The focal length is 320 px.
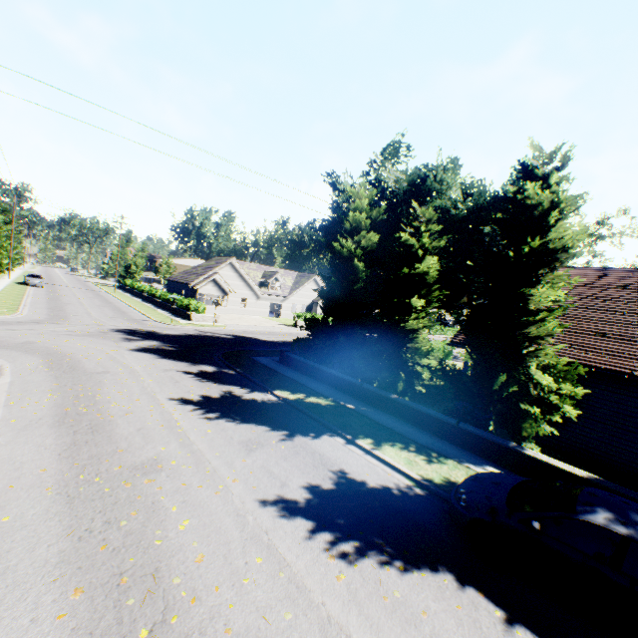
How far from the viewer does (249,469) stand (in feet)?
26.1

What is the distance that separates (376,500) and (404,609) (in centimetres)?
259

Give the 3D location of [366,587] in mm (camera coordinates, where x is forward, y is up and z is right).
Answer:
(5148, -4336, 764)

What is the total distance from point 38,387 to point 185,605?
10254mm

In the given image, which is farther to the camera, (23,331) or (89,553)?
(23,331)

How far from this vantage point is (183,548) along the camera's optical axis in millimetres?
5363

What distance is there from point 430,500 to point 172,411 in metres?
8.20

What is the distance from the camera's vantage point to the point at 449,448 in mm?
10750

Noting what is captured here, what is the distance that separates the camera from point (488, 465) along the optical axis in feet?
32.6

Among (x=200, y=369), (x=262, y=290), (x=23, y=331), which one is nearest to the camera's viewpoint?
(x=200, y=369)

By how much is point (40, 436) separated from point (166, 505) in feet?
14.6

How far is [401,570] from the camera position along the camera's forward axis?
558cm

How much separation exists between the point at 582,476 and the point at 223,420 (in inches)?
412

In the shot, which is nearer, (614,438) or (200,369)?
(614,438)

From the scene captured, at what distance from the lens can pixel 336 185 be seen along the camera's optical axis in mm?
21641

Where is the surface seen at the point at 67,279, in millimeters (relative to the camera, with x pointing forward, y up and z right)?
(63781, 7873, -50327)

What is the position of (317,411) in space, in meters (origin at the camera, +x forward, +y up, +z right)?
(12.30, -3.56, -0.06)

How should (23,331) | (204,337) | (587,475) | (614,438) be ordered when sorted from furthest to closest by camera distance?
(204,337) > (23,331) > (614,438) > (587,475)

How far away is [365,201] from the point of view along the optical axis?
16797 mm

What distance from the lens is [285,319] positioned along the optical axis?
48.8 metres

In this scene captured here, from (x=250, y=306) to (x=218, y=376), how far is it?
32047 mm

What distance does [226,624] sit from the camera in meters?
4.28

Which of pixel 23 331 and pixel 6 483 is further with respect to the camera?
pixel 23 331
